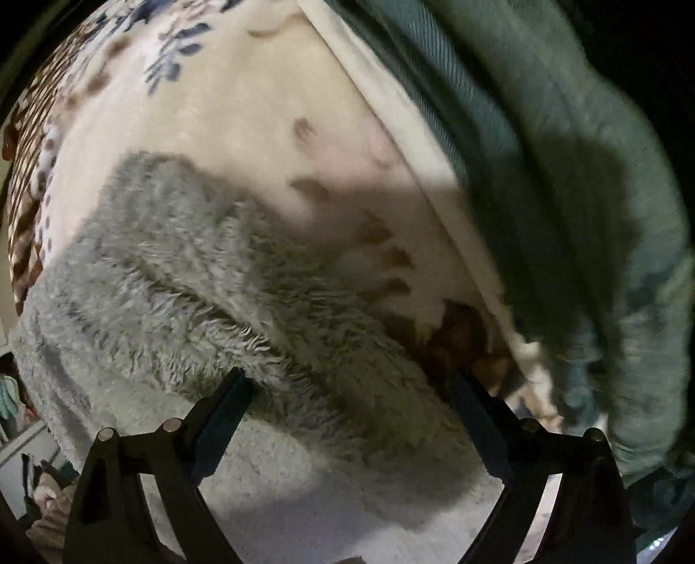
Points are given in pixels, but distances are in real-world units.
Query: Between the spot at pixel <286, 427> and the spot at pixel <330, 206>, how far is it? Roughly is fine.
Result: About 9 centimetres, straight-line.
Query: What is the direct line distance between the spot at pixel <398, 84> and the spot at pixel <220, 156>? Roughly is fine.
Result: Somewhere around 7 centimetres.
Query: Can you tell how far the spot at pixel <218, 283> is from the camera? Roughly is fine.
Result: It's roughly 8 centimetres from the lens.
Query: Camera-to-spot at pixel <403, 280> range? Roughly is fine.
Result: Looks like 9 centimetres.
